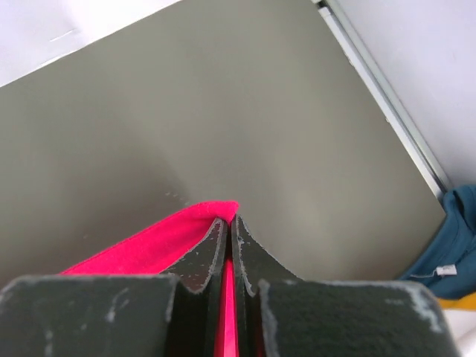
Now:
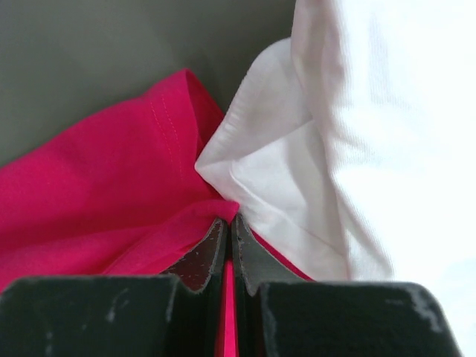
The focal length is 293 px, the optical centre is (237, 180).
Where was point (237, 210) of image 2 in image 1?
moved
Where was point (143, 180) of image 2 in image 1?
out of view
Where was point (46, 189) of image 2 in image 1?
out of view
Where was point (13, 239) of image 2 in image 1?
out of view
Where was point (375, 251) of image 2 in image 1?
out of view
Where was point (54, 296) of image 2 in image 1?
on the gripper
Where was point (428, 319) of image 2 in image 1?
on the gripper
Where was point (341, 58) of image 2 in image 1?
out of view
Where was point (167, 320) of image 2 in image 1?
on the gripper
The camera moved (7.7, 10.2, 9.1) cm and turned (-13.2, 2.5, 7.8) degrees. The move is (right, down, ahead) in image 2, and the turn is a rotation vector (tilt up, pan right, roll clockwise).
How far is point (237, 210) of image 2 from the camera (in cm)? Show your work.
In image 1: it moved, so can't triangulate
Depth by eye ≈ 13.9 cm
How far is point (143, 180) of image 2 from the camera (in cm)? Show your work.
In image 1: out of view, so can't triangulate
Depth by eye ≈ 16.5 cm
